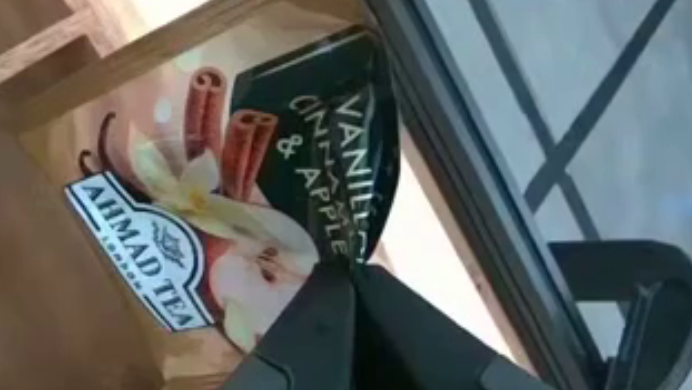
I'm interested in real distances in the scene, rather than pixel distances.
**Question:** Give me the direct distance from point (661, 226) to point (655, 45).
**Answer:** The segment joining point (661, 226) and point (655, 45) has a length of 0.63 m.

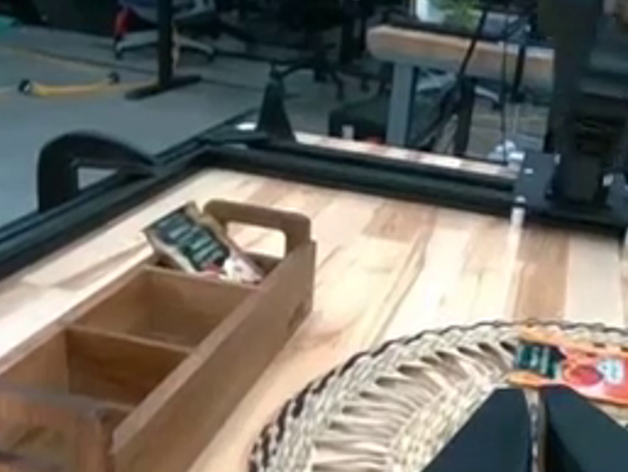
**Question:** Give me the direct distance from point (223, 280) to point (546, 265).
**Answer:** The segment joining point (223, 280) and point (546, 265) has a length of 0.33 m.

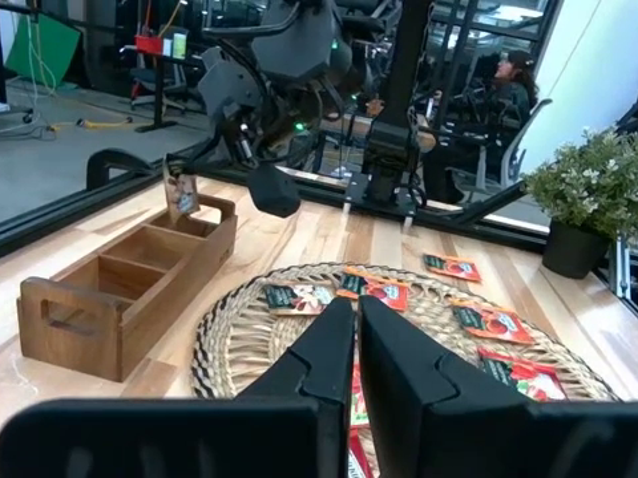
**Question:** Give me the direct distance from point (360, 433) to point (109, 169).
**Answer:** The segment joining point (360, 433) and point (109, 169) has a length of 0.63 m.

